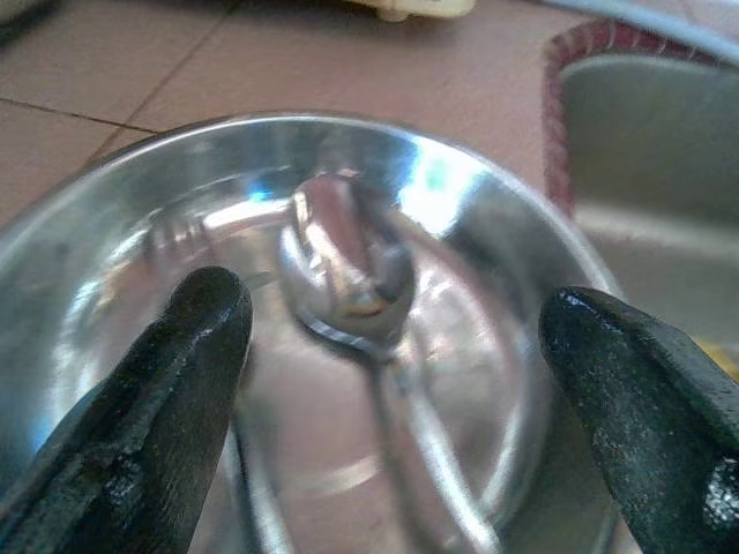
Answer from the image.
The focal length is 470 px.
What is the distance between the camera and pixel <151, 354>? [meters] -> Around 0.069 meters.
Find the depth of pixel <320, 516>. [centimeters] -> Approximately 11.1 centimeters.
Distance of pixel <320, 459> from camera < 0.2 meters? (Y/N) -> Y
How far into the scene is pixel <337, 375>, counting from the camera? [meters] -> Approximately 0.136 meters.
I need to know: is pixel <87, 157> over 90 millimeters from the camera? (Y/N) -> Y
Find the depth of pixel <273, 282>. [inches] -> Roughly 6.0 inches from the viewpoint.
